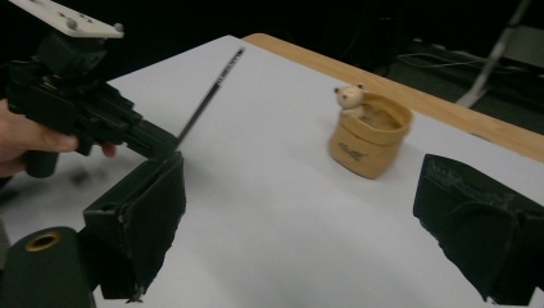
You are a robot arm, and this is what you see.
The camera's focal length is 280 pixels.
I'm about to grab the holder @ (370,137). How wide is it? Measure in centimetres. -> The holder @ (370,137) is roughly 7.5 cm across.
